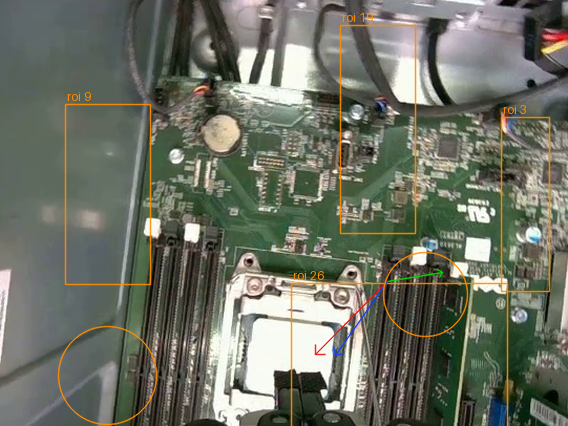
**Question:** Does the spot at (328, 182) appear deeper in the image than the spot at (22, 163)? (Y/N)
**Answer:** Y

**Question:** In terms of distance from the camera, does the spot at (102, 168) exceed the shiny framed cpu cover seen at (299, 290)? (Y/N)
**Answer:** N

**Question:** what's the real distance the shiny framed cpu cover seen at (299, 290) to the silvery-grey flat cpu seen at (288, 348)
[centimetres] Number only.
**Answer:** 3.0

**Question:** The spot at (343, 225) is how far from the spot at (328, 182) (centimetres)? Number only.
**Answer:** 2.5

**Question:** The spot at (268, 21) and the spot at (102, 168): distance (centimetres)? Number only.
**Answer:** 13.2

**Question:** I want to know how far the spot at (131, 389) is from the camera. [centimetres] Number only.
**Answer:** 21.9

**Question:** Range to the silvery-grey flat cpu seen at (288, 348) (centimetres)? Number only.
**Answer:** 21.3

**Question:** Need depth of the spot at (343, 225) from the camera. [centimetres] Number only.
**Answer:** 22.6

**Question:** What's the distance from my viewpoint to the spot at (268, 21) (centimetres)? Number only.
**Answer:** 24.4

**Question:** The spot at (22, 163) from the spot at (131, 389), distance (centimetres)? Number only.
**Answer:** 14.6

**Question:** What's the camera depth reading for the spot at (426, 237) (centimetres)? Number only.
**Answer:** 22.6

